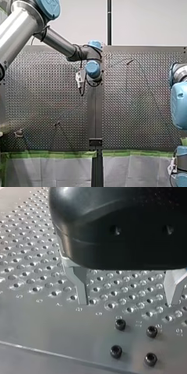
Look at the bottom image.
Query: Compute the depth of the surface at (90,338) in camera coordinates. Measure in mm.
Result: 208 mm
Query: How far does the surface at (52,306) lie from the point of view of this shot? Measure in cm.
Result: 23.4 cm
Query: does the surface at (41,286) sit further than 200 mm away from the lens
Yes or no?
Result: Yes
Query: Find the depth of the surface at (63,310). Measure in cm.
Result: 23.2 cm
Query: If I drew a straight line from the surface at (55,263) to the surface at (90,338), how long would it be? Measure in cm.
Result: 11.7 cm
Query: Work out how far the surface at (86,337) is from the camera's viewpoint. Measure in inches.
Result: 8.2 in
